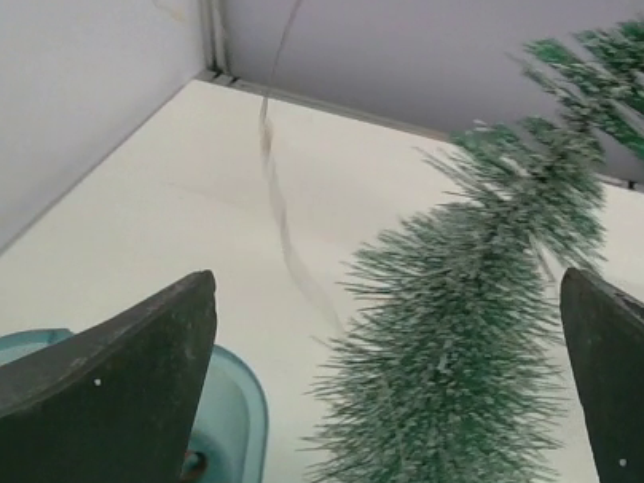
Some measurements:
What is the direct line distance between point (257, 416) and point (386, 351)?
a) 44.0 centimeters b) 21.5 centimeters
b)

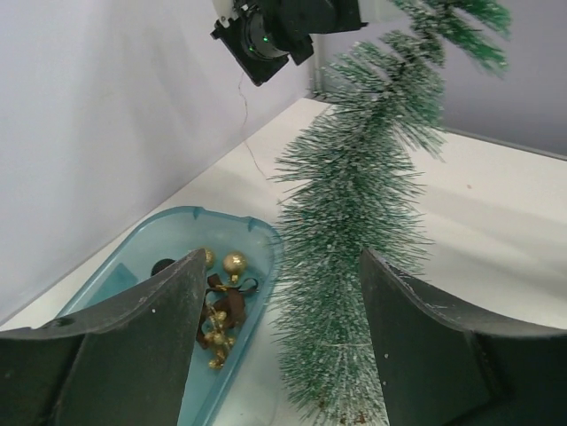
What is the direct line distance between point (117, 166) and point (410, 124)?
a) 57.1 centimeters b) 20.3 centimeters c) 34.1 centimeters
a)

